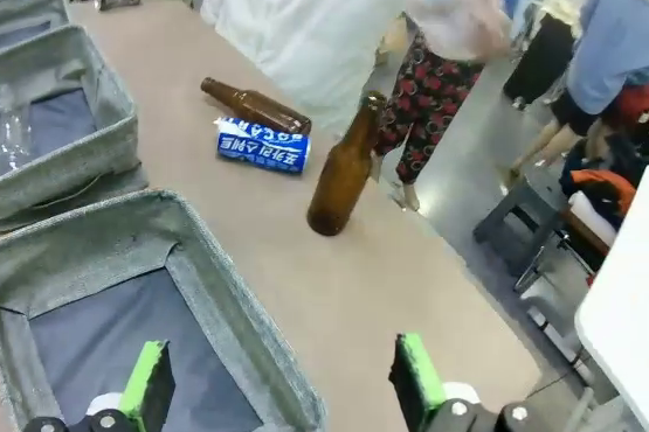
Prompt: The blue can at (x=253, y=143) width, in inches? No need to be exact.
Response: It's about 2 inches across.

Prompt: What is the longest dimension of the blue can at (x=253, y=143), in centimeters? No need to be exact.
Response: I'd say 12 centimeters.

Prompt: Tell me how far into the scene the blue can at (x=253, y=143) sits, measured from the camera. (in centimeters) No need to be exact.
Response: 56 centimeters.

